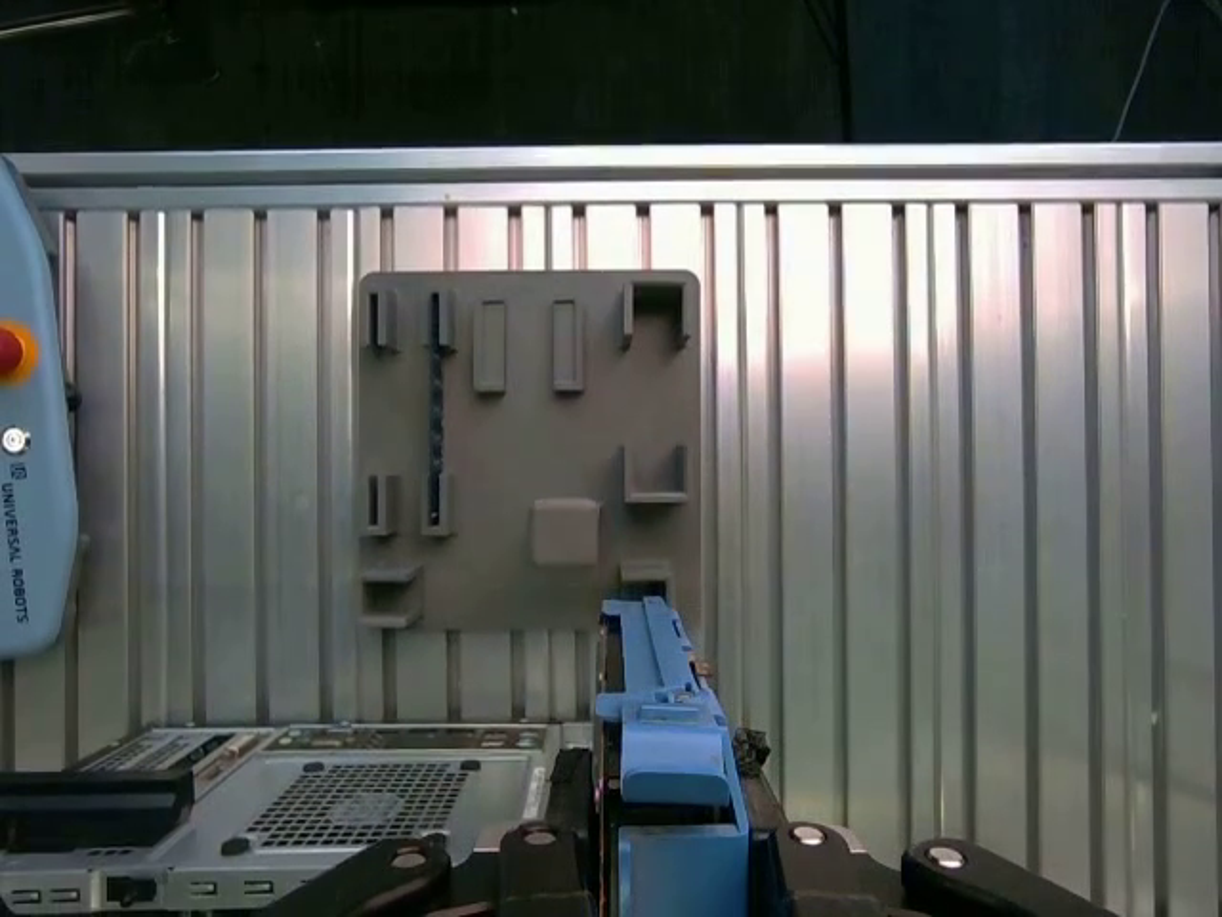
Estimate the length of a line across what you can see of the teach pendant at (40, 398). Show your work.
True span ≈ 24.7 cm
Endpoints: (40, 222), (40, 652)
Apparent span = 652 - 222 = 430 px
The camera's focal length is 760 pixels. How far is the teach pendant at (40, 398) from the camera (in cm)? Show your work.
Distance from the camera = focal length × true span / apparent span = 760 × 24.7 / 430 = 43.7 cm
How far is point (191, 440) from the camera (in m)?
0.46
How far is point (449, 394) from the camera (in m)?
0.45
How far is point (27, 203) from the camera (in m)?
0.43
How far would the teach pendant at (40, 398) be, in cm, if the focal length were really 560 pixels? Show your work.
Distance from the camera = focal length × true span / apparent span = 560 × 24.7 / 430 = 32.2 cm
